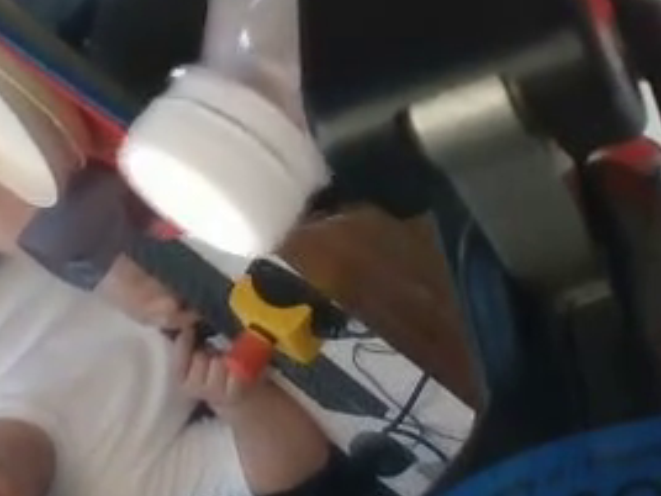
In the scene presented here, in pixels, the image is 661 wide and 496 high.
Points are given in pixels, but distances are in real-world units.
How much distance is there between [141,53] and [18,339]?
1.644ft

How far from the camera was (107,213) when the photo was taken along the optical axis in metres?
1.39

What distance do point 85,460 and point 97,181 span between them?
0.70m

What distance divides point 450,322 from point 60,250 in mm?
392

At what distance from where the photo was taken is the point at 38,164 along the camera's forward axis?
1.31 m

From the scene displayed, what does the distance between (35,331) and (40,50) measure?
769 millimetres

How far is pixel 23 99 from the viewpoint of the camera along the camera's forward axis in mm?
1258

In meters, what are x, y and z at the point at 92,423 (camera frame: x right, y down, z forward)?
(-0.308, 0.227, 1.985)

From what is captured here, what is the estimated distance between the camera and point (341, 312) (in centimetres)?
140.9

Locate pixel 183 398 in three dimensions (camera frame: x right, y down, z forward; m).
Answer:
(-0.195, 0.200, 2.024)

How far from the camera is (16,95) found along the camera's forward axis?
1.25 meters

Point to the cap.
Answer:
[215, 166]

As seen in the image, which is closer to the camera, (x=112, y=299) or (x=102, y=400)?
(x=112, y=299)

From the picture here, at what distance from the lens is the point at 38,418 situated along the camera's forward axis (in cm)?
197.1

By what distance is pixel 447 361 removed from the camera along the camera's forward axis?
1266 mm

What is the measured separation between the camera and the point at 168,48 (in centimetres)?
164.4

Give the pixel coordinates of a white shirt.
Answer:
(85, 381)
